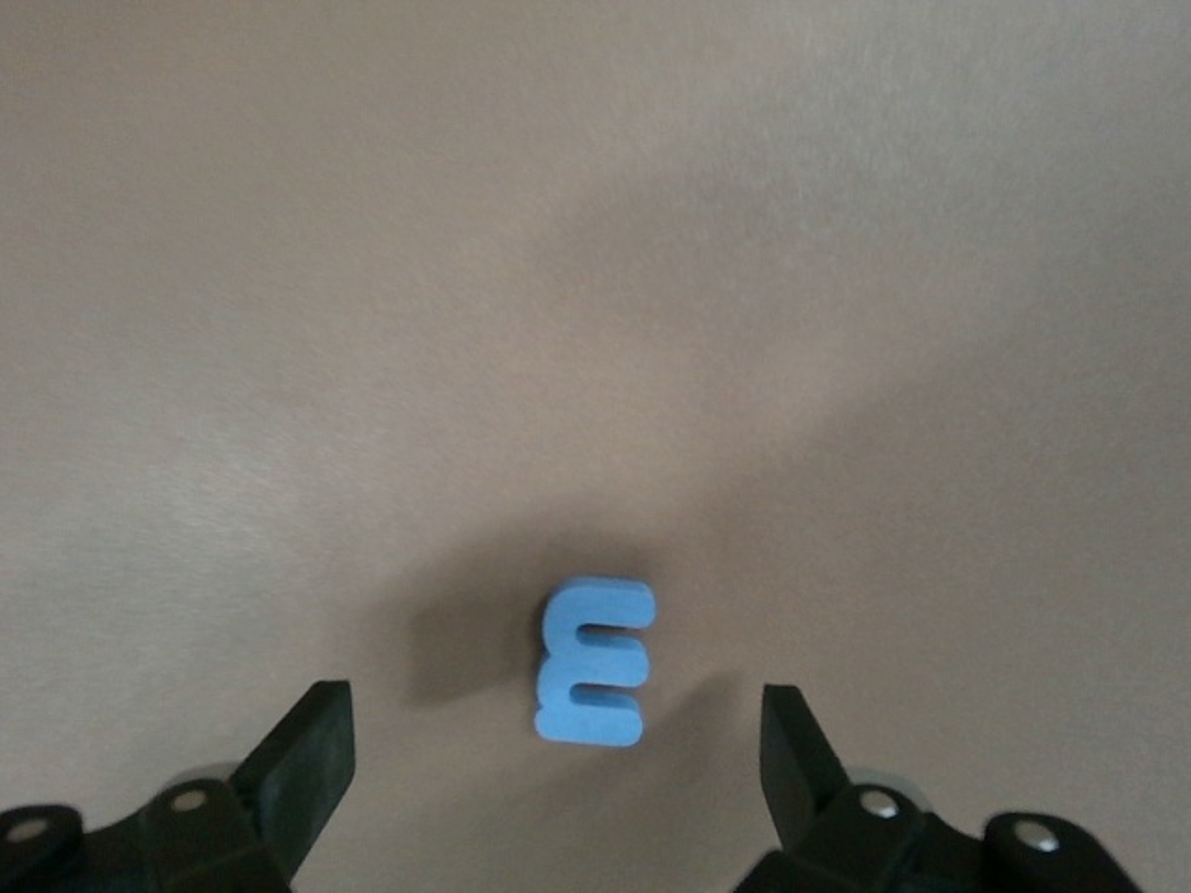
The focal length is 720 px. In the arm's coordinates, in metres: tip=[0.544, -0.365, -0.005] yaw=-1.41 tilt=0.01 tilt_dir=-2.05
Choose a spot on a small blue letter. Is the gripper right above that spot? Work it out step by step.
Small blue letter: at (581, 715)
Going straight down, the gripper lands at: (556, 727)
Error right in the picture: about 0.006 m
Error up in the picture: about 0.003 m
Picture right, in the arm's axes = (cos(yaw), sin(yaw)) = (cos(-1.41), sin(-1.41)) = (0.160, -0.987)
Picture up, in the arm's axes = (-sin(yaw), cos(yaw)) = (0.987, 0.160)
Move = error right * picture right + error up * picture up = 0.006 * (0.160, -0.987) + 0.003 * (0.987, 0.160) = (0.004, -0.005) m
New position = tip + move = (0.544, -0.365) + (0.004, -0.005) = (0.548, -0.370) m
Length of the move = sqrt(0.004^2 + (-0.005)^2) = 0.006 m
Lined up (within 0.02 m)? 0.006 < 0.02, so yes
